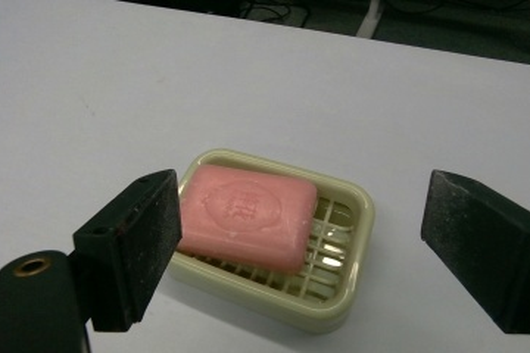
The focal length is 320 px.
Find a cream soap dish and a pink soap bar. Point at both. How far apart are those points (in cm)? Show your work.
Cream soap dish: pixel (346, 294), depth ~ 16.1 cm
Pink soap bar: pixel (248, 216), depth ~ 17.6 cm
Offset in the image plane ~ 6.3 cm
Depth offset = 17.6 - 16.1 = 1.5 cm
Straight-line distance = sqrt(offset in the image plane**2 + depth offset**2) = sqrt(6.3**2 + 1.5**2) = 6.5 cm
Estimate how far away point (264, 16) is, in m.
1.590
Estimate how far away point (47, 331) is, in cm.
4.7
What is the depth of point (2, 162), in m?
0.265
